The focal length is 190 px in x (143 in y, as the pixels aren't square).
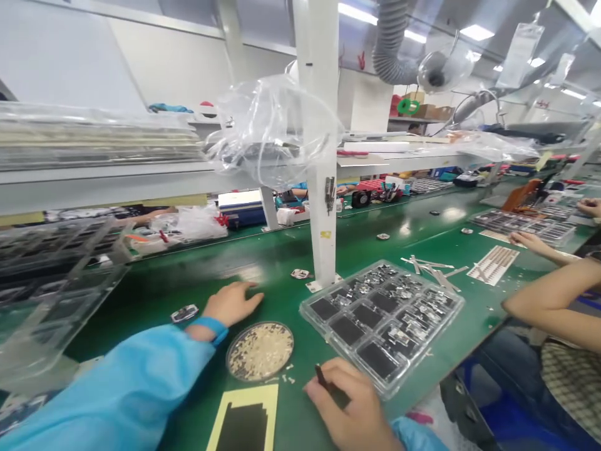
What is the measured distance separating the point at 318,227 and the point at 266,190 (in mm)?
439

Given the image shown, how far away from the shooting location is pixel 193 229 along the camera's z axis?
2.614 ft

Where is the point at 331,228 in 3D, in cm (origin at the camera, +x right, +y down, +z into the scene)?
(6.6, 0.8, 40.1)

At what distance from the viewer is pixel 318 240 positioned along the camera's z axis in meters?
0.411

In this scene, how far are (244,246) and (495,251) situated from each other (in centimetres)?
95.2

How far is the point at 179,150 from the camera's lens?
26.6cm

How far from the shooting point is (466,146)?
0.467m

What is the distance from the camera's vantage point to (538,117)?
1249 millimetres

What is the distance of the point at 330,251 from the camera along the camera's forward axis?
0.437 m

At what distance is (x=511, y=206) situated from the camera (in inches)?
32.41

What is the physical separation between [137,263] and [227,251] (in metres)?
0.296

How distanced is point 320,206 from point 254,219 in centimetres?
58.8

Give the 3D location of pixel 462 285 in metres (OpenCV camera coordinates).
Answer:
(0.440, 0.217, 0.470)

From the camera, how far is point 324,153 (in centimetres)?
30.2

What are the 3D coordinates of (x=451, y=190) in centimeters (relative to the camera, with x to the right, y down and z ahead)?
(117.4, -36.3, 134.3)

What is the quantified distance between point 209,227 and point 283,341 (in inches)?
23.29

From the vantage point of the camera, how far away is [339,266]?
0.632m
